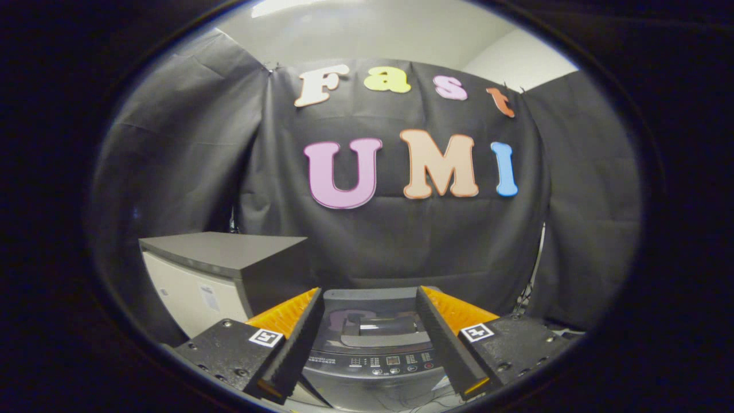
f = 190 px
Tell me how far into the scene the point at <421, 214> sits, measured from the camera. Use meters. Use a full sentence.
The range from the camera to the point at <421, 214> is 0.599 meters.
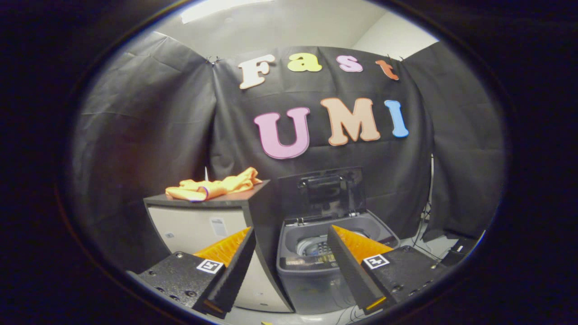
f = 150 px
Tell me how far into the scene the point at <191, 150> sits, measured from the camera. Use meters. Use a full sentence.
The range from the camera to the point at <191, 150> is 0.669 meters.
